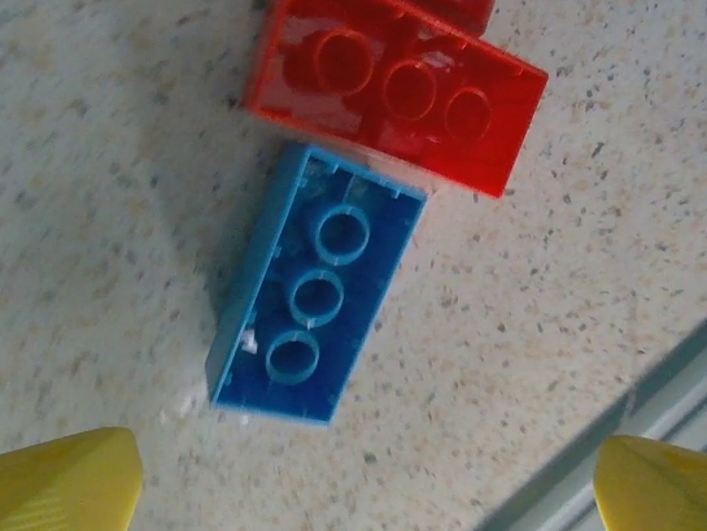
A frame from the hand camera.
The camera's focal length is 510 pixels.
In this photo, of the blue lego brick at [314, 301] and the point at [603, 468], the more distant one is the blue lego brick at [314, 301].
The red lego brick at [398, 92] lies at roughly 11.0 centimetres from the camera.
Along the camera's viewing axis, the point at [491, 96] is 11.6 centimetres out.
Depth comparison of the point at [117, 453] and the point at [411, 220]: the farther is the point at [411, 220].
